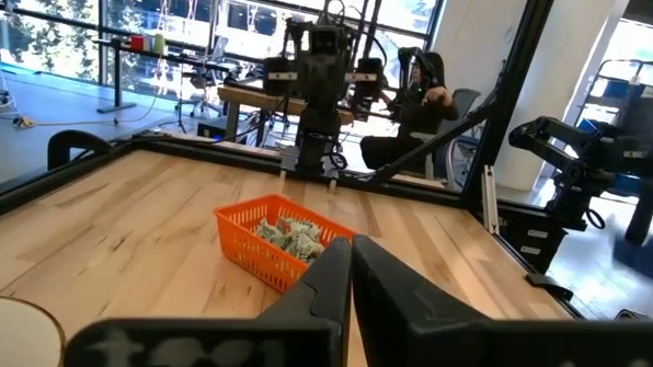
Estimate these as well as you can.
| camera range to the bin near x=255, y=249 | 38cm |
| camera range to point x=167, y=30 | 369cm |
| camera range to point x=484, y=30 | 360cm |
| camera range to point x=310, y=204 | 62cm |
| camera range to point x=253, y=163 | 74cm |
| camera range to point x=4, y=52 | 377cm |
